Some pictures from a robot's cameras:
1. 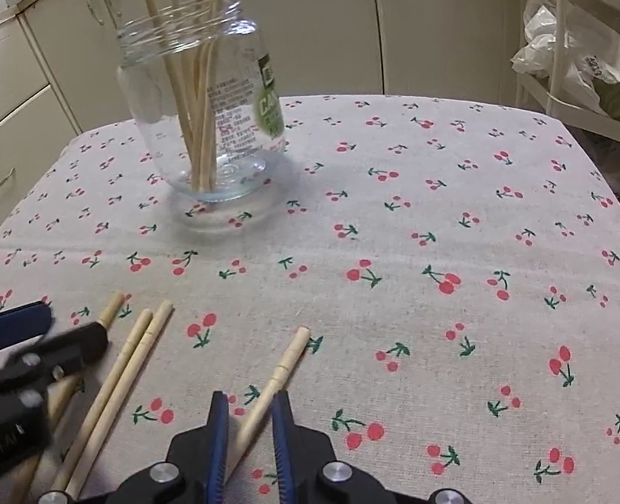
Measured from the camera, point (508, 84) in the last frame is 73.4 cm away.
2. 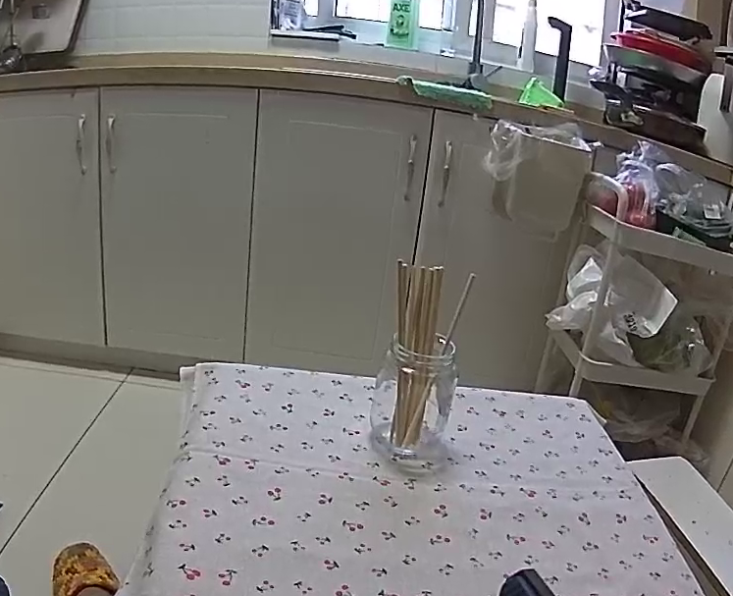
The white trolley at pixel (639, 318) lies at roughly 112.1 cm from the camera.
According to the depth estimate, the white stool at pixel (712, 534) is 83.1 cm from the camera.
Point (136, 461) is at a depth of 118.8 cm.
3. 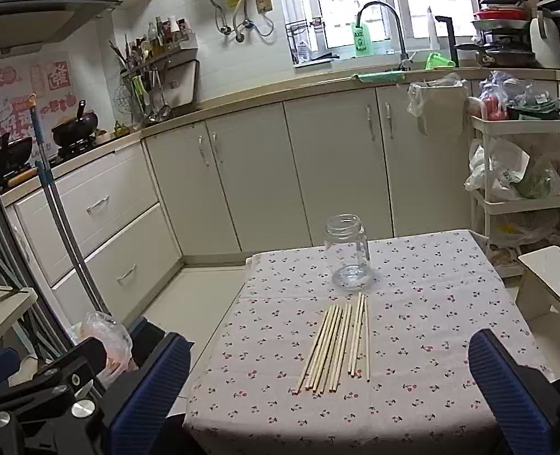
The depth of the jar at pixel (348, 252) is 63.7 cm.
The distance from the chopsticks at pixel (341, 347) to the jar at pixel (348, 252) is 19.8 cm.
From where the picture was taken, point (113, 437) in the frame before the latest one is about 124.6 cm away.
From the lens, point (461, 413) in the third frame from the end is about 11.3 cm away.
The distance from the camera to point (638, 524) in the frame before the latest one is 56.7 cm.
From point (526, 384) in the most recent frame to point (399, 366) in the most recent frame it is 40.1 cm.
